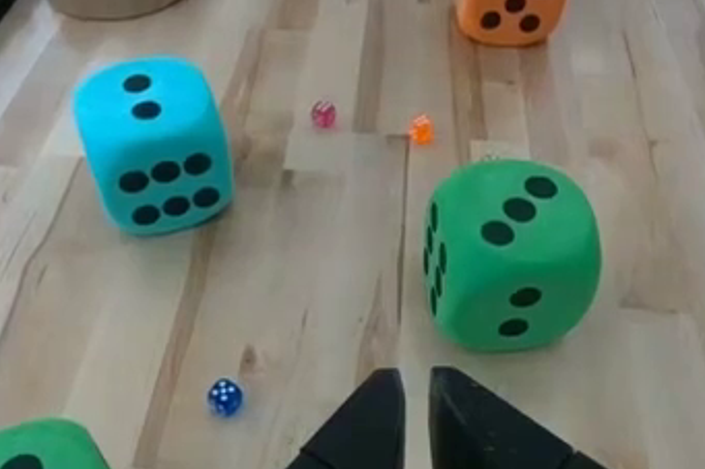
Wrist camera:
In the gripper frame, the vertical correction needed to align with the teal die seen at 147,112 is 1.1 cm up.
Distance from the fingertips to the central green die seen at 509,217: 24.3 cm.
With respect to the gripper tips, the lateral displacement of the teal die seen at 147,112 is 13.3 cm left.
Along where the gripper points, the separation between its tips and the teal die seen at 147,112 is 29.9 cm.
